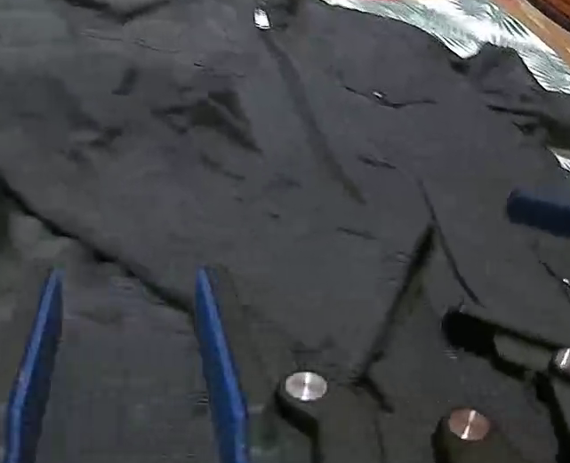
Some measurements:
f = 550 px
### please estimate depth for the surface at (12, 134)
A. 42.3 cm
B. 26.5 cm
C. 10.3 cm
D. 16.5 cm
B

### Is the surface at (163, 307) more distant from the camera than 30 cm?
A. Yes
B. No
B

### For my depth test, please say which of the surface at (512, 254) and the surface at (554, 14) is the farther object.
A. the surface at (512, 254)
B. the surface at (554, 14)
B

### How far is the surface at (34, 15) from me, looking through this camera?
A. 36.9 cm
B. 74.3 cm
A

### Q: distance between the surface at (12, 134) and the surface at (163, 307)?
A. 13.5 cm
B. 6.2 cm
A

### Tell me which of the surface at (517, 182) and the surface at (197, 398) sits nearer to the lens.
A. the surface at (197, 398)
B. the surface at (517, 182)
A

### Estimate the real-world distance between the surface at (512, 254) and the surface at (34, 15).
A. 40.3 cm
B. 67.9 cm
A

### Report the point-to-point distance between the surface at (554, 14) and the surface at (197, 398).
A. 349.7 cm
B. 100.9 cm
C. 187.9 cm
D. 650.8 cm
B

